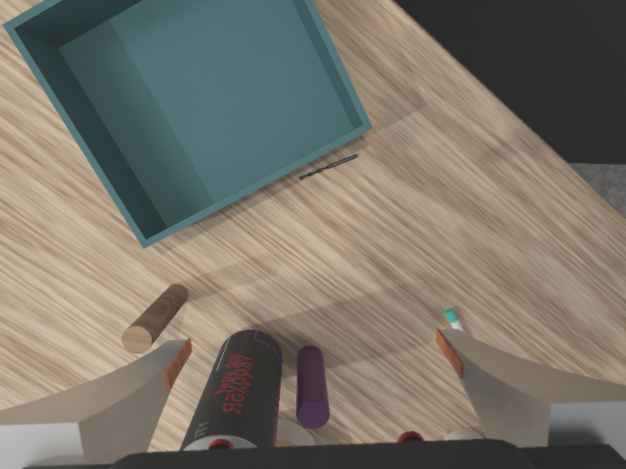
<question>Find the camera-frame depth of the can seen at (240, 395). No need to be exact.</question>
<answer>23 cm</answer>
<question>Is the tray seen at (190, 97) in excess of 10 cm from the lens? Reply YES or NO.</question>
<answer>YES</answer>
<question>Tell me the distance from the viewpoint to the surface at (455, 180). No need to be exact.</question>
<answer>31 cm</answer>
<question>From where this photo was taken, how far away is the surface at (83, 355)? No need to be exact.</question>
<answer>33 cm</answer>
